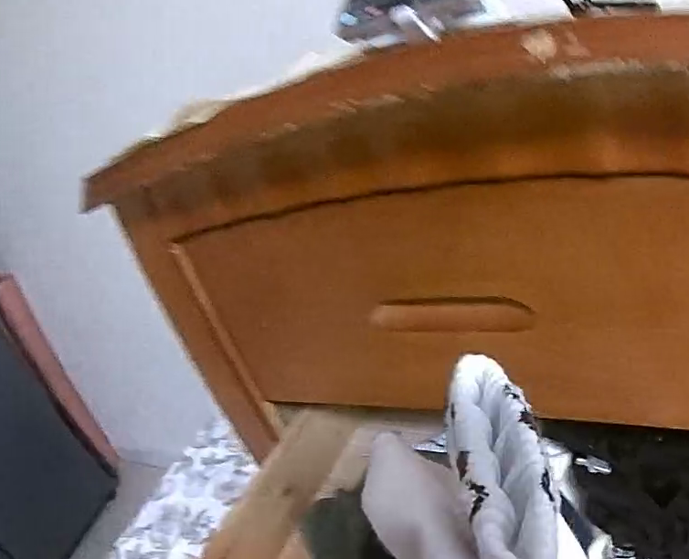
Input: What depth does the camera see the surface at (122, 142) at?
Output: Roughly 97.7 cm
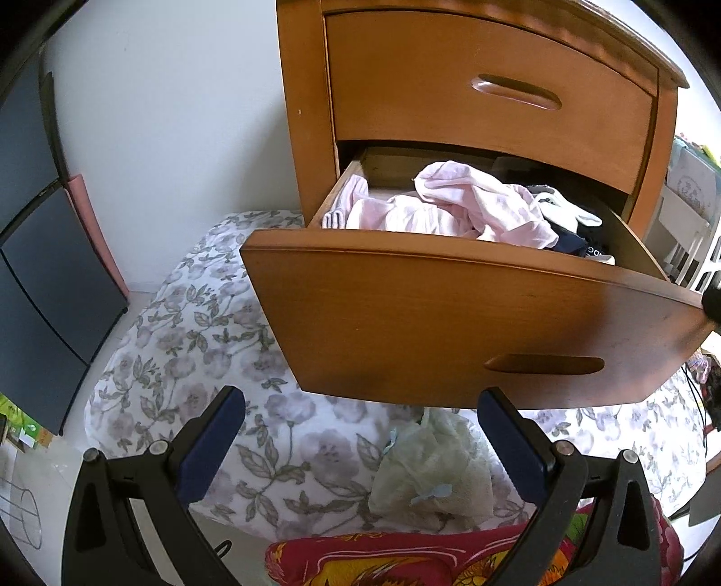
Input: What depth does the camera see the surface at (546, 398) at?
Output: Roughly 18.3 cm
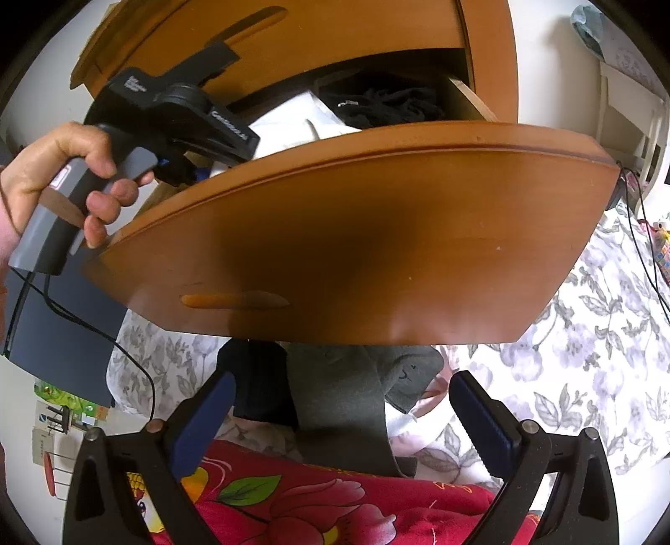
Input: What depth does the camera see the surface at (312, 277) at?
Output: Roughly 11.7 cm
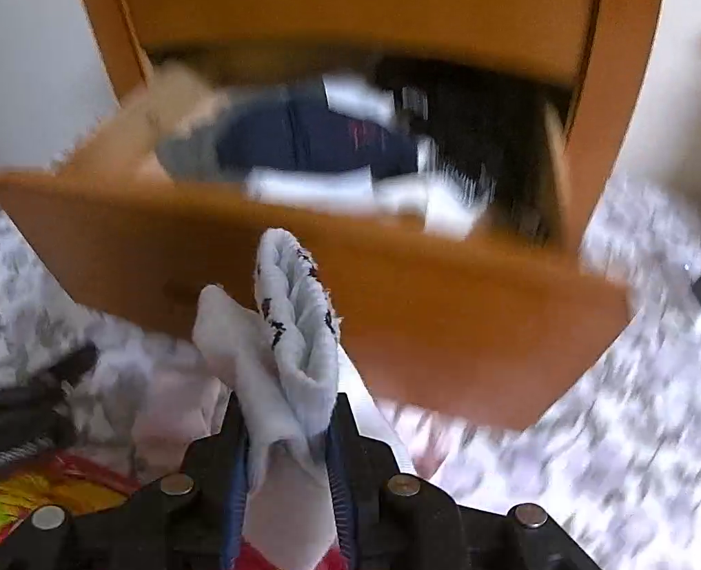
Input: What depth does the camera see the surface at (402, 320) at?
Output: Roughly 19.4 cm
